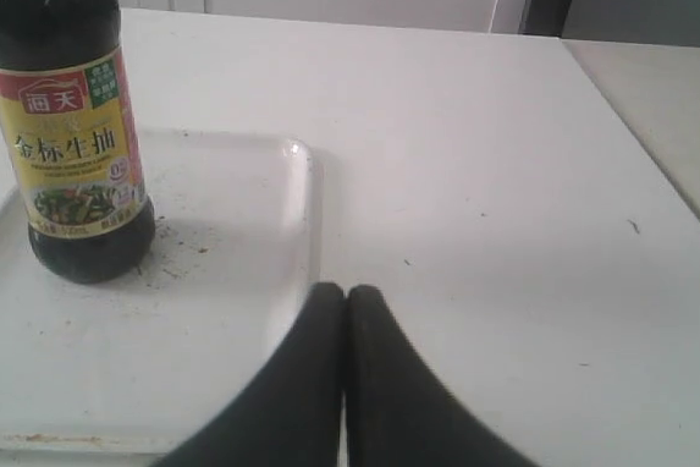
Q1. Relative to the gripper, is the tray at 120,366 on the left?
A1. Yes.

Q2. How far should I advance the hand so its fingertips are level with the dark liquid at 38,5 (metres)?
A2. 0.169 metres.

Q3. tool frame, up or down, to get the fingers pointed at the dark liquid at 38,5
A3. Up.

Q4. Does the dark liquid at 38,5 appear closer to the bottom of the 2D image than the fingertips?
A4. No.

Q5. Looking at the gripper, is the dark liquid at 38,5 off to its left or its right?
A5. Left.

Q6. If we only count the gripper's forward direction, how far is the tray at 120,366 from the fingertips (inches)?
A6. 5.7 inches.

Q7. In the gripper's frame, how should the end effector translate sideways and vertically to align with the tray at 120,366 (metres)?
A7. Left by 0.108 metres and down by 0.123 metres.

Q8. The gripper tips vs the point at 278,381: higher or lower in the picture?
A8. Higher.

